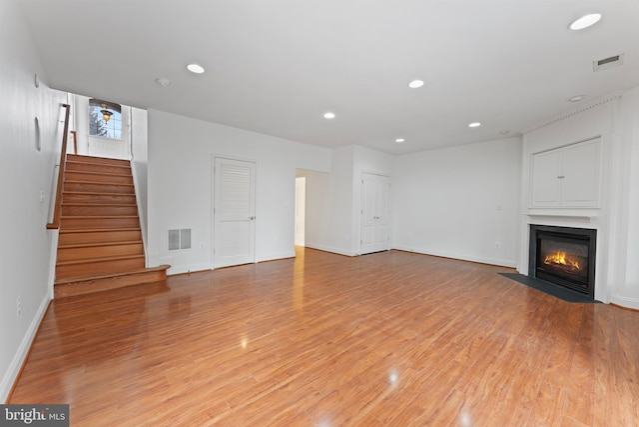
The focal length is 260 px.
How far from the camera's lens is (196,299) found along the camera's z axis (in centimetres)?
335

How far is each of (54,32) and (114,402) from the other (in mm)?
3044

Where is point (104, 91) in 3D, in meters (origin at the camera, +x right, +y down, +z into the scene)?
(-2.85, -1.61, 3.48)

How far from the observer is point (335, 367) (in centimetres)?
199

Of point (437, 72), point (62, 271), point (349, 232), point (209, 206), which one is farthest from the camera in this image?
point (349, 232)

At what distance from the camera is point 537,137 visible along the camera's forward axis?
4512 millimetres

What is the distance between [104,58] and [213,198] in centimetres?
253

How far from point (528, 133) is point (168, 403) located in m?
6.19

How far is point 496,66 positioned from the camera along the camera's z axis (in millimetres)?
2682

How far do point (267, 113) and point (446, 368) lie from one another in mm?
3986

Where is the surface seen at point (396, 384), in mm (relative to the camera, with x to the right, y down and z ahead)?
(533, 1175, 1811)

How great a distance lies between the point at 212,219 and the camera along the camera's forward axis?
16.0ft

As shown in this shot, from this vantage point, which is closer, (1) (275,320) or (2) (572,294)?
(1) (275,320)

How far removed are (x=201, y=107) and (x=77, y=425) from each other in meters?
3.83

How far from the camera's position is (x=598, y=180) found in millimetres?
3564

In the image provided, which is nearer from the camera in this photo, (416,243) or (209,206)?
(209,206)

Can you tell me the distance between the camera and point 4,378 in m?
1.60

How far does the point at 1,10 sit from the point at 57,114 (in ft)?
9.98

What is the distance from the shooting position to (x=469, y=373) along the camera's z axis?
1.95m

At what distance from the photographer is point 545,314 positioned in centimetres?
305

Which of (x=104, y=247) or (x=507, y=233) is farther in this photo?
(x=507, y=233)

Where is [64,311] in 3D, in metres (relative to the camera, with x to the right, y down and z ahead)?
(-2.80, 1.07, 2.88)

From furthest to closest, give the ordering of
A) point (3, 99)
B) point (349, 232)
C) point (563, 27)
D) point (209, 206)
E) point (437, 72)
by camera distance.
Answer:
point (349, 232), point (209, 206), point (437, 72), point (563, 27), point (3, 99)
